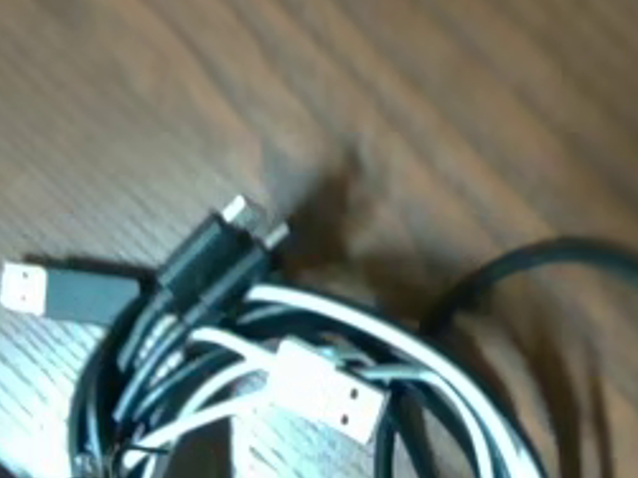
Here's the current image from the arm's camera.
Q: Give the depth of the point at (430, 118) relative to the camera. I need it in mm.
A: 205
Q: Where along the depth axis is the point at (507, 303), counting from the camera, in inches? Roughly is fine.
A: 8
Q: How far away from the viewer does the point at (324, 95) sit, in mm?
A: 212
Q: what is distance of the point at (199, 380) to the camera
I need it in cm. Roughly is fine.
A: 20
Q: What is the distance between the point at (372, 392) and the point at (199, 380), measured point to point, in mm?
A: 48
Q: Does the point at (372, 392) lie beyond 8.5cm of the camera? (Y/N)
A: Y
